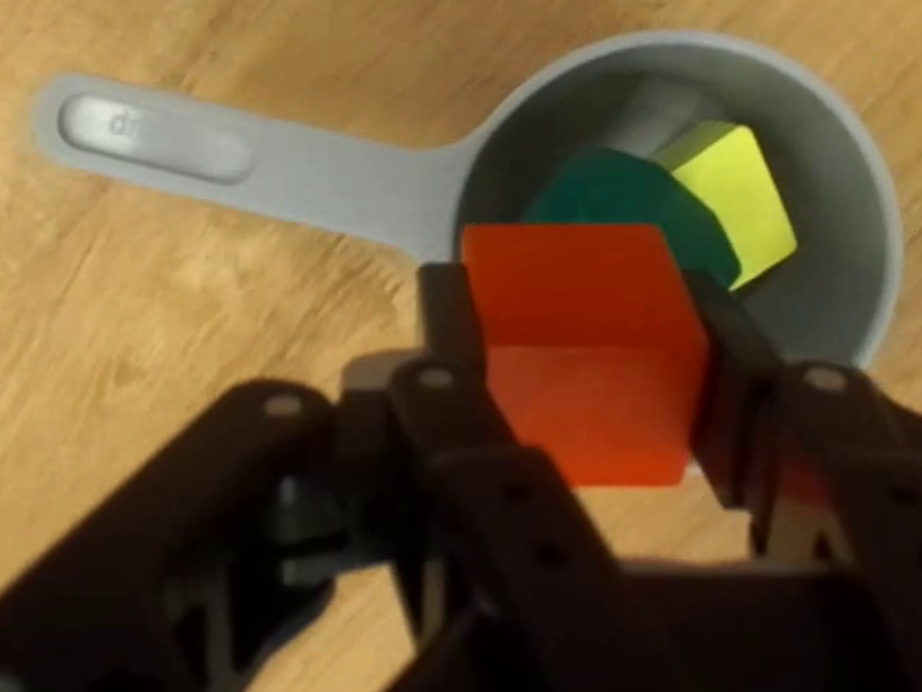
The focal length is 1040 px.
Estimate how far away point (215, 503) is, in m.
0.10
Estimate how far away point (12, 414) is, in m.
0.27
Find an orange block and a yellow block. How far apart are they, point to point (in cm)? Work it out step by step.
Orange block: at (595, 350), depth ~ 14.4 cm
Yellow block: at (744, 198), depth ~ 21.6 cm
Difference across the image ~ 5.1 cm
Depth difference = 21.6 - 14.4 = 7.2 cm
Distance = sqrt(difference across the image**2 + depth difference**2) = sqrt(5.1**2 + 7.2**2) = 8.8 cm
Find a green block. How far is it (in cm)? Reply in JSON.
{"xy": [624, 189], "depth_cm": 20.4}
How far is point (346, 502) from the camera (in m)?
0.12
